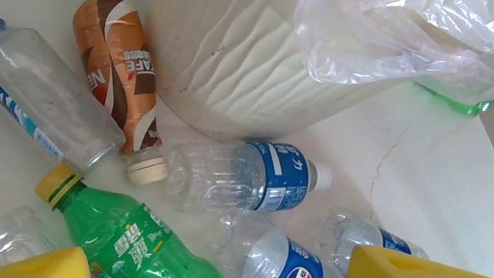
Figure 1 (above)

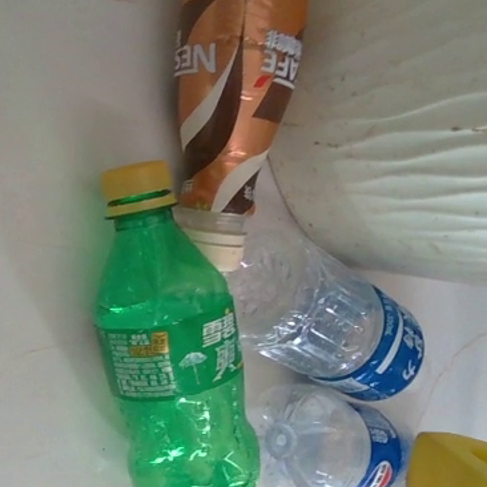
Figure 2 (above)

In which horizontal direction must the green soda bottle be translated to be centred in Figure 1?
right
